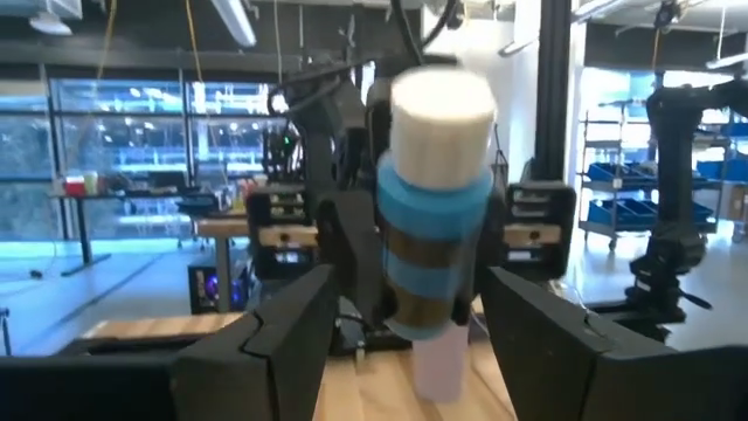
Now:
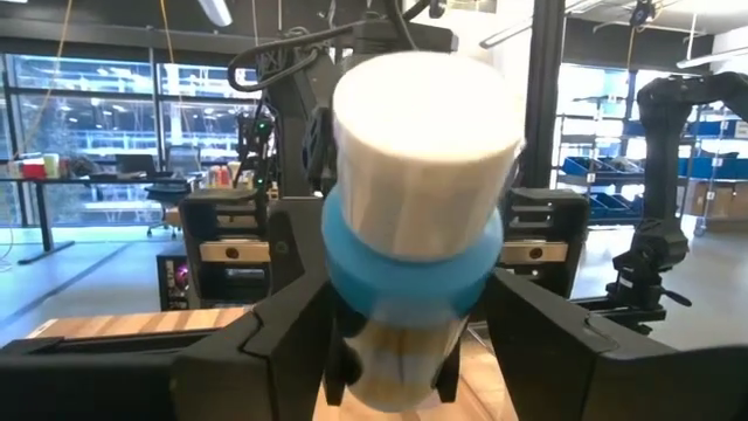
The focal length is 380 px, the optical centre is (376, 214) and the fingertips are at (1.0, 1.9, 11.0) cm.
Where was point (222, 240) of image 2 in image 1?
[276, 228]
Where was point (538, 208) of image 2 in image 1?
[536, 200]
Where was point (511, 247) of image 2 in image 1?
[513, 230]
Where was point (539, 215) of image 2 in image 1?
[537, 206]
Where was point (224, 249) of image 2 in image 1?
[279, 235]
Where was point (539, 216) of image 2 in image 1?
[537, 207]
